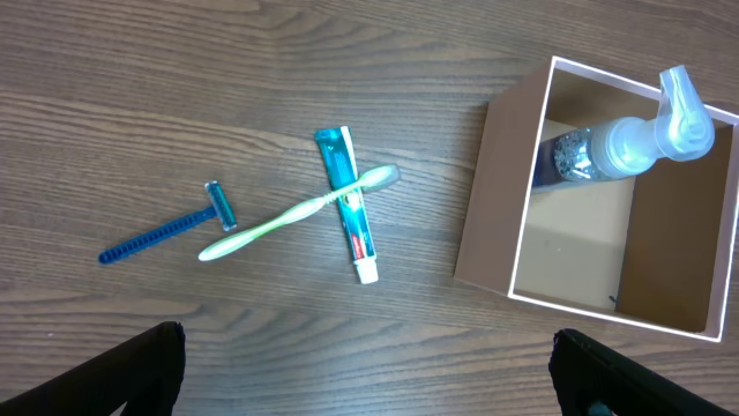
Question: Quick check: fingertips to the blue razor located at (219, 209), along the approach axis, how far? Say it as you would aloud.
Answer: Nine inches.

Question: What is the distance that the fingertips are from the toothbrush located at (381, 177)? Say it as you would aloud.
Answer: Ten inches.

Question: Does the blue razor located at (219, 209) sit on the left-hand side of the gripper in this picture? (yes/no)
Answer: Yes.

Question: tcp to the bottle located at (609, 150) along the approach axis, how far
Say it as you would aloud.
Answer: Seven inches.

Question: Would you say the small toothpaste tube located at (331, 138) is less than 30 inches from the gripper's fingertips? (yes/no)
Answer: Yes.

